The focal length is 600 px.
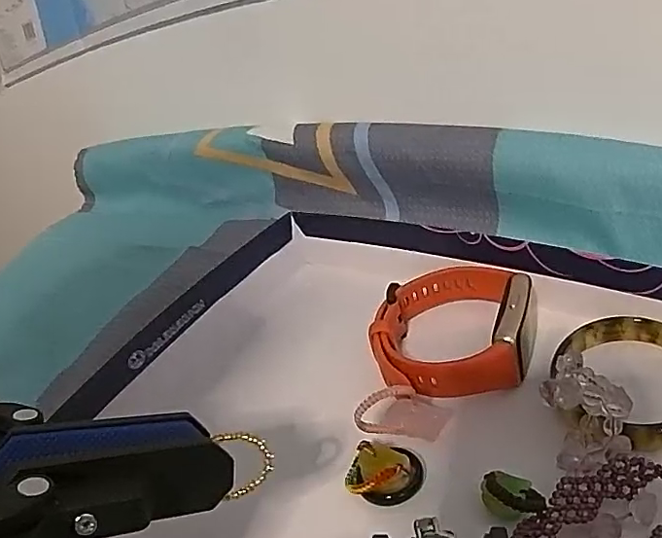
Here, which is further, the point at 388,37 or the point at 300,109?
the point at 300,109

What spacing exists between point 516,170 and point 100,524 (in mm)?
261

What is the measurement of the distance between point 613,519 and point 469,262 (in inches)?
5.22

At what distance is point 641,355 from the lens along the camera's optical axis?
0.661ft

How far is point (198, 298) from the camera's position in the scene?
0.897ft

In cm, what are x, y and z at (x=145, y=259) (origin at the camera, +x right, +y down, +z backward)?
(-12.6, -1.1, -39.3)

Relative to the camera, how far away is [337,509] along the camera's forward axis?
18.2 centimetres

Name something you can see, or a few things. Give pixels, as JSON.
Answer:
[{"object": "orange smartwatch", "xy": [456, 341]}, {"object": "yellow-and-black ring", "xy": [388, 478]}, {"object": "green ring", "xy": [506, 501]}, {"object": "small pink bracelet", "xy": [398, 414]}, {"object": "purple beaded bracelet", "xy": [611, 536]}, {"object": "clear crystal bracelet", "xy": [587, 400]}]

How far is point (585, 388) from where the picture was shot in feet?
0.595

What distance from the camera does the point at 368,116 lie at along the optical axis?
37.0 cm

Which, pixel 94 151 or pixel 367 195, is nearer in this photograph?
pixel 367 195

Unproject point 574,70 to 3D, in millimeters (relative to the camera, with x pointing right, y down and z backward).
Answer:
(118, -107, -276)

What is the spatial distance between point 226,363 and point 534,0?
23.2cm

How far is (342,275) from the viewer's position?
0.977 feet

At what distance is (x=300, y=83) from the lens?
38.8 centimetres

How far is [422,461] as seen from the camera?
18.8cm

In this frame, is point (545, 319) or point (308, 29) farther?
point (308, 29)

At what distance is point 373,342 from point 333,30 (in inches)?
8.67
